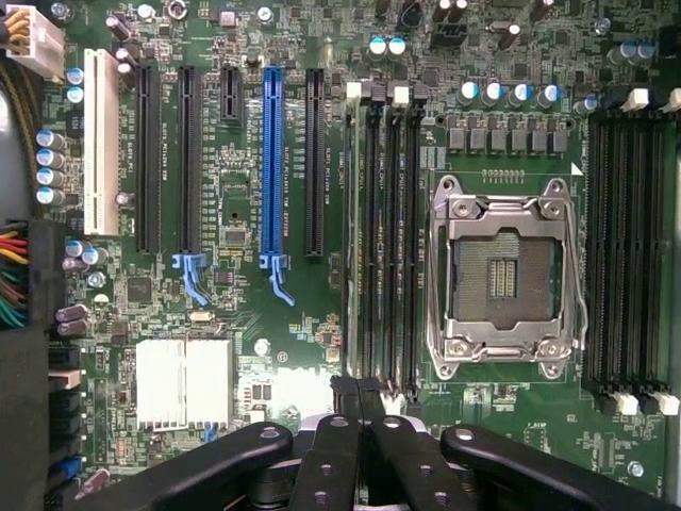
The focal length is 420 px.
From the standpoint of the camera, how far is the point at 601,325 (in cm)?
21.5

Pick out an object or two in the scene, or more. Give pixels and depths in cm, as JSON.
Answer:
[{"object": "open processor socket", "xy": [502, 272], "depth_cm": 21.2}]

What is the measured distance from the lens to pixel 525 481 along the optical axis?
0.281ft

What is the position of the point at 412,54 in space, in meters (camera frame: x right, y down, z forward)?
(0.037, -0.104, 0.211)

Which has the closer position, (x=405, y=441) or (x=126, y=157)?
(x=405, y=441)

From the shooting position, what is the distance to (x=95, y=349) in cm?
21.0

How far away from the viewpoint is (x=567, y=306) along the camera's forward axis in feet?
0.702

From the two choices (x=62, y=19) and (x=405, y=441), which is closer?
(x=405, y=441)

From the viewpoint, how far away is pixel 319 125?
20.8 cm

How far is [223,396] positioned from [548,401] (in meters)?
0.166

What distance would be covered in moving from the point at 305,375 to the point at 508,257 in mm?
119

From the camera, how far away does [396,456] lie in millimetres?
91

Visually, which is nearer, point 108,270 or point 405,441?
point 405,441

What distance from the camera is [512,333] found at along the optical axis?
8.27 inches

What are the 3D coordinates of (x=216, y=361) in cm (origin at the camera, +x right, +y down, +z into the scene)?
(-6.0, 4.9, 20.3)

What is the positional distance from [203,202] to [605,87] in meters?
0.215

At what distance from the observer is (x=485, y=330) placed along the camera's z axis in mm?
210

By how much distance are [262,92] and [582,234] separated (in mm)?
179
